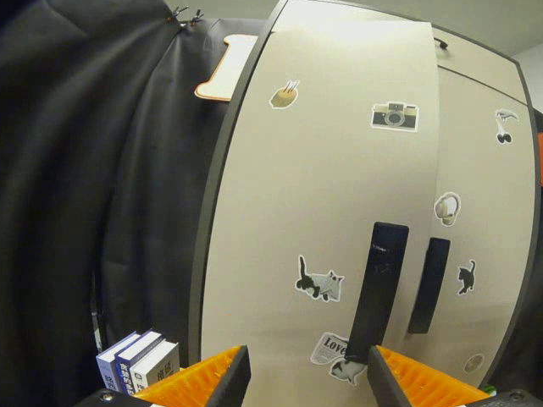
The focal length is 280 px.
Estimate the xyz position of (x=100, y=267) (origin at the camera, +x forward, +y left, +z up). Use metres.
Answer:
(0.603, 0.466, -0.175)

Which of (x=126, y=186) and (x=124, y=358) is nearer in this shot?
(x=124, y=358)

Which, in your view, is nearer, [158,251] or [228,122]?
[228,122]

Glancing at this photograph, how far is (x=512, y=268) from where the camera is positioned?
253mm

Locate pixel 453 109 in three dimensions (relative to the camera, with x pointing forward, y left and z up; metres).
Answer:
(0.295, -0.244, 0.159)

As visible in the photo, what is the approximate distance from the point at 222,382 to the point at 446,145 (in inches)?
14.21

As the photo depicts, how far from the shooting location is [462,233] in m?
0.270

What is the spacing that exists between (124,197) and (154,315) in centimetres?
37.5

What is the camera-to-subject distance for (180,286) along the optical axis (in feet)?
2.240

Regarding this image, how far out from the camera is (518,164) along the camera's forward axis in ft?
0.863

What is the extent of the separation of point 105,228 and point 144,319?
308 millimetres

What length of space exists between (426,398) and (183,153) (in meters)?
0.744

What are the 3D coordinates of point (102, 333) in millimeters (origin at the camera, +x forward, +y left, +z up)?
(593, 519, -402)

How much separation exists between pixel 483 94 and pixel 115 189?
0.824 m

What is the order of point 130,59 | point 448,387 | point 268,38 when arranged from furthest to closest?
1. point 130,59
2. point 268,38
3. point 448,387

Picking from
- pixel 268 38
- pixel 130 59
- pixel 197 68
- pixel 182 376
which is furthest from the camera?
pixel 197 68

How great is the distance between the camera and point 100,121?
21.50 inches

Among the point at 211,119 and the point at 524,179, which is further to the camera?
the point at 211,119

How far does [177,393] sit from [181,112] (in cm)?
76.8

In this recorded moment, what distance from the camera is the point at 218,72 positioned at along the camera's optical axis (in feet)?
2.335

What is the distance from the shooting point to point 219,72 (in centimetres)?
71.1

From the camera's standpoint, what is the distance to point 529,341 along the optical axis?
0.437 metres

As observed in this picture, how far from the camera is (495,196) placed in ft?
0.879
